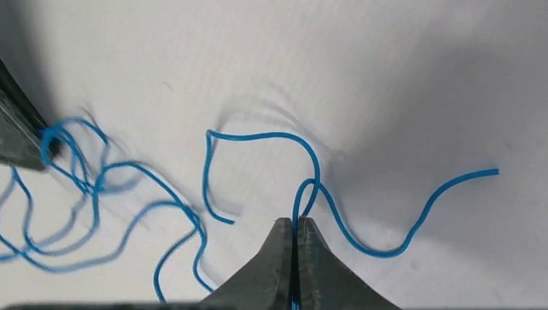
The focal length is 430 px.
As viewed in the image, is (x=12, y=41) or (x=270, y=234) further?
(x=12, y=41)

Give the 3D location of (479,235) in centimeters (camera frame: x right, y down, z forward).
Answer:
(6.7, 2.6, 13.5)

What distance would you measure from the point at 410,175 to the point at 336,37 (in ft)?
0.167

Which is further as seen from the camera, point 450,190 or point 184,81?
point 184,81

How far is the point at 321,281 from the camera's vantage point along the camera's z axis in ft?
0.281

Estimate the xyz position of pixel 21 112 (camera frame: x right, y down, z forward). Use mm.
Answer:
(-118, -20, 205)

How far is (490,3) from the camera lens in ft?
0.369

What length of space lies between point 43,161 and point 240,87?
0.121 meters

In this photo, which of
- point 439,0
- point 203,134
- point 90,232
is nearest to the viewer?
point 439,0

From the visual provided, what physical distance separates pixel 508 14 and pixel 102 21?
14.7cm

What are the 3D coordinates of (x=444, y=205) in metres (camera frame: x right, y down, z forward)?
(0.056, 0.017, 0.137)

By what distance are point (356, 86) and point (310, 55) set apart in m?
0.018

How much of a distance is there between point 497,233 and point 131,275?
0.181 m

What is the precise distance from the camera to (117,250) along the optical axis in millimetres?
225

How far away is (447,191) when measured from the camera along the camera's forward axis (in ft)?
0.441

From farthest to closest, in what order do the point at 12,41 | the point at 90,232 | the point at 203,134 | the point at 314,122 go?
the point at 90,232
the point at 12,41
the point at 203,134
the point at 314,122

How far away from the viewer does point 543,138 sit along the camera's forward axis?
117mm

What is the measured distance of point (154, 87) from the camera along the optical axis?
17.5cm

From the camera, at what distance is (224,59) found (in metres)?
0.155

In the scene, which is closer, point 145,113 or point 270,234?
point 270,234

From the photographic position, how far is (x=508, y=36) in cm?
11.3

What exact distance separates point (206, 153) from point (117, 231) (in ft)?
0.262

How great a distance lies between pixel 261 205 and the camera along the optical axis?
17.1 cm
